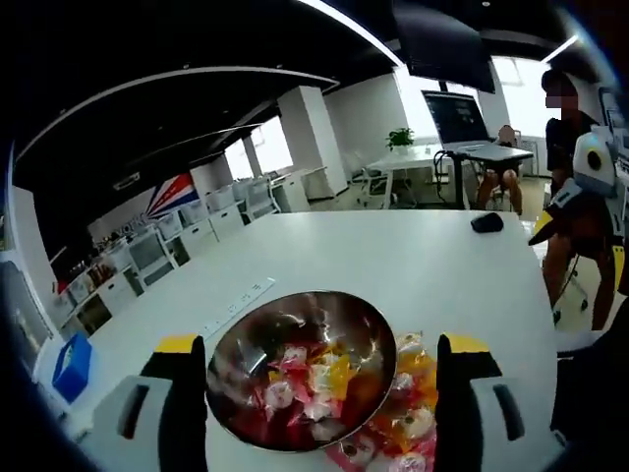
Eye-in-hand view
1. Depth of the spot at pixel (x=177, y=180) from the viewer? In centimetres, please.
~561.2cm
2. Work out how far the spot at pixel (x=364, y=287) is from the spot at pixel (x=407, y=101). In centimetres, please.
~448.2cm
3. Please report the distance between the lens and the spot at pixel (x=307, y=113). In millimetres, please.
~3537mm
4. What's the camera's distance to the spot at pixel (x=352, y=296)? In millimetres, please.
~227mm
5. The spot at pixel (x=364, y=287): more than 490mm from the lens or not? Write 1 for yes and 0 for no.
0
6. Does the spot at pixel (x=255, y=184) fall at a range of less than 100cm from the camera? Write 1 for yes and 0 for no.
0
